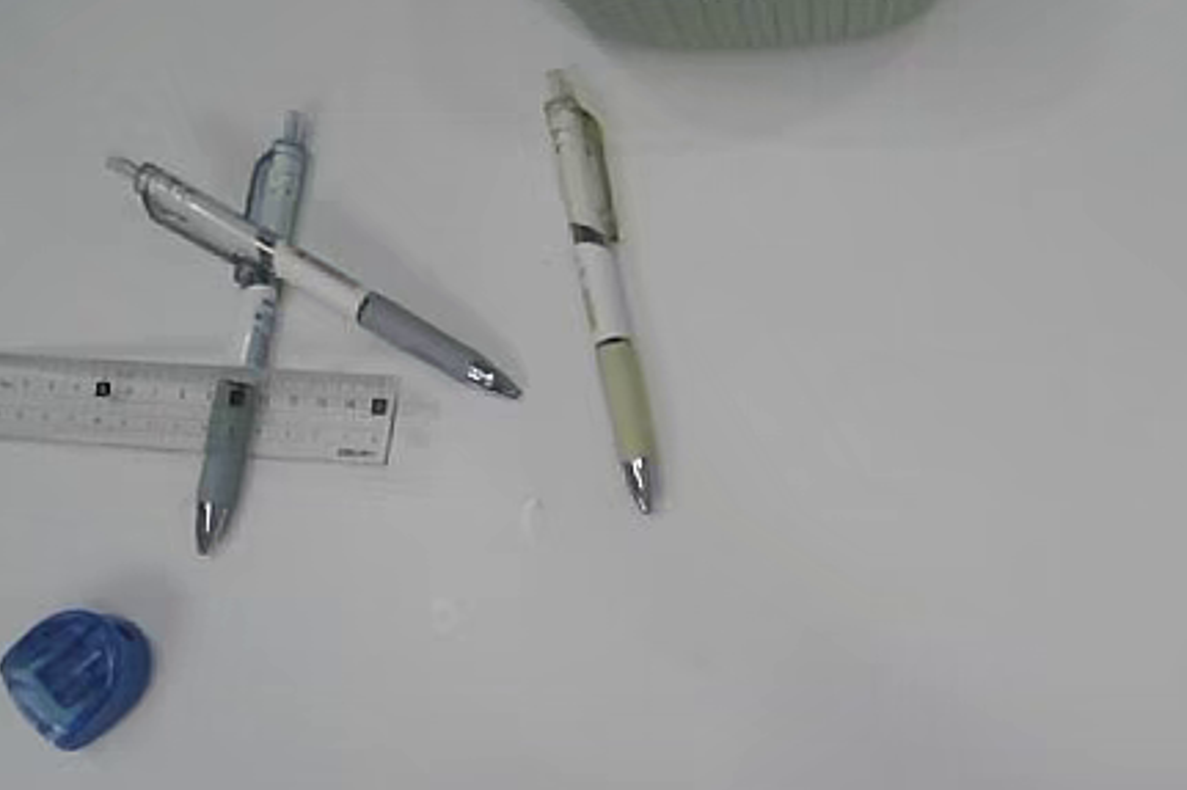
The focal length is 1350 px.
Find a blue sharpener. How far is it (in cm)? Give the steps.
Position in the image: (78, 670)
Edge pixels: (25, 717), (131, 625)
Apparent size = √((131 - 25)² + (717 - 625)²) = 140 px
Physical size ≈ 4.2 cm
Depth = focal length · physical size / apparent size = 1350 · 4.2 / 140 = 40.5 cm
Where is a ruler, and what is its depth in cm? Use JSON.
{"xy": [53, 400], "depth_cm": 45.5}
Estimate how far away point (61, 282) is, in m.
0.462
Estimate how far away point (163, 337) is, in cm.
45.4
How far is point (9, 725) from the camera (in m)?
0.443
